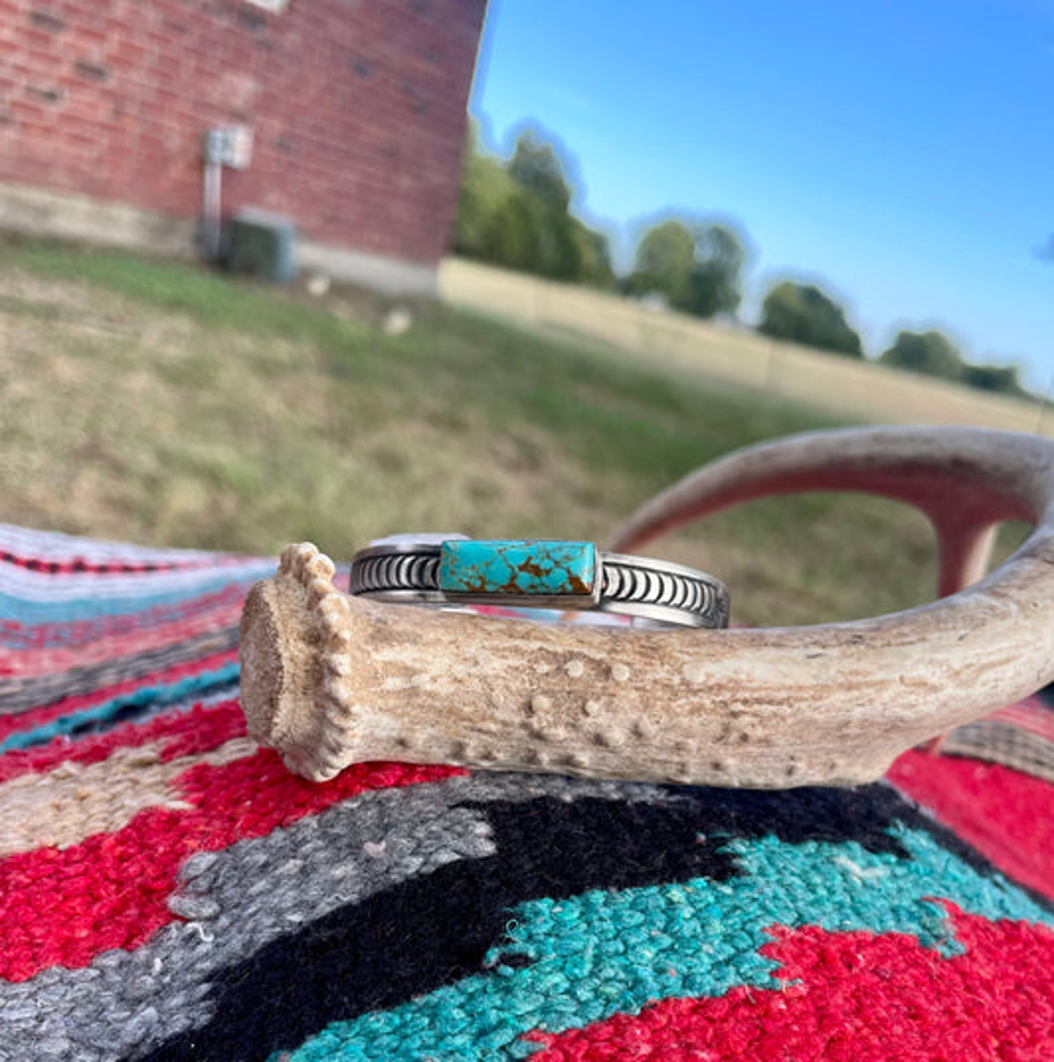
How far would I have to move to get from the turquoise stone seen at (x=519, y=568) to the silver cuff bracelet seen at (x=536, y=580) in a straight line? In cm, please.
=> My estimate is 0.3 cm.
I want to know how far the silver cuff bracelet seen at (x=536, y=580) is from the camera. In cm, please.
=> 25.2 cm or so.
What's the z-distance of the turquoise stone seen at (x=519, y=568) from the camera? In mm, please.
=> Maybe 252 mm.
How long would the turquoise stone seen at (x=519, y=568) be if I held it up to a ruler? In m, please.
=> About 0.025 m.
